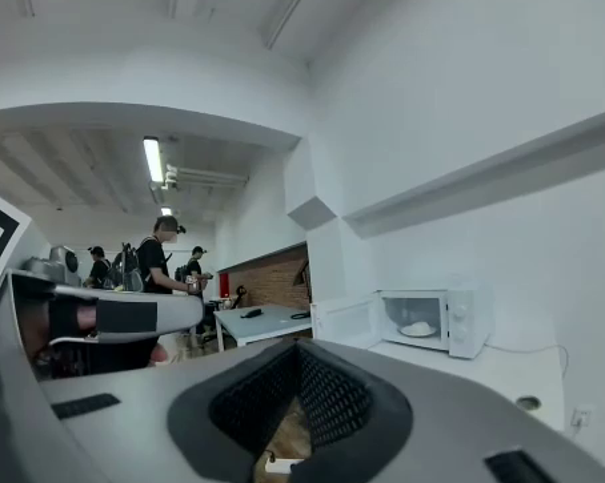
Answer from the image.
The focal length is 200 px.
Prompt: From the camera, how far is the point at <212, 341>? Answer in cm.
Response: 343

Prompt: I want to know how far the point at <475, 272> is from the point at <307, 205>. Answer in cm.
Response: 106

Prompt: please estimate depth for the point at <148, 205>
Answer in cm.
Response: 498

